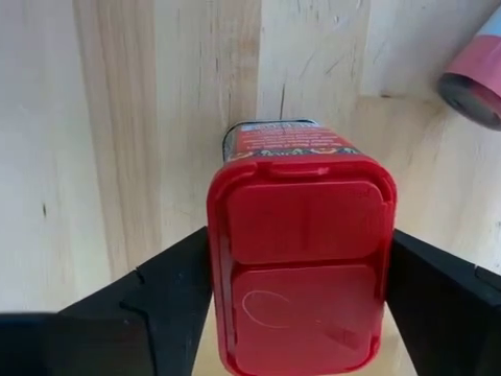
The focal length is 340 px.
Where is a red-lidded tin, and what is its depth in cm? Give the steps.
Position in the image: (301, 196)
Endpoints: (210, 247), (388, 247)
Size in the image = 388 − 210 = 178 px
Real size ≈ 4.5 cm
Depth = focal length × real size ÷ size in the image = 340 × 4.5 ÷ 178 = 8.6 cm
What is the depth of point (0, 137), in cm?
14.5
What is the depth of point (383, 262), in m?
0.09
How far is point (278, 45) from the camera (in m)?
0.14
